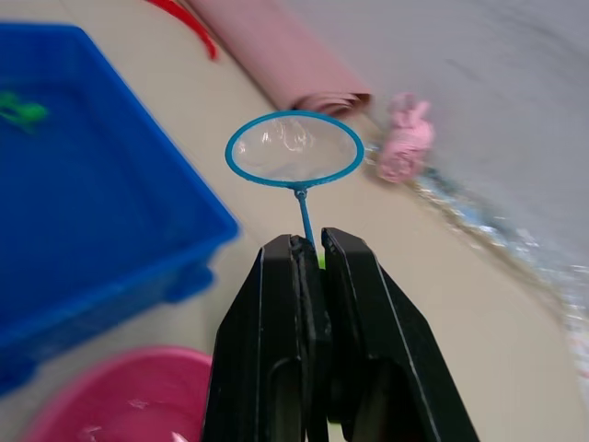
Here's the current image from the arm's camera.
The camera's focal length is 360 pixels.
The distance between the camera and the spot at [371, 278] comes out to 0.067 m.
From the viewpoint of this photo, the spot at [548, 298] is 0.559 m away.
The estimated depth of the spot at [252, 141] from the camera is 0.205 m.
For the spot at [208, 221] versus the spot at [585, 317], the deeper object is the spot at [585, 317].
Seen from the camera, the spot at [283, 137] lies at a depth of 0.207 m.
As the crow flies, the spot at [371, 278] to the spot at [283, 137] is 0.153 m.
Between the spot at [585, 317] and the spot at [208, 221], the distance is 0.623 m.
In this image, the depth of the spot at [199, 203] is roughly 0.279 m.
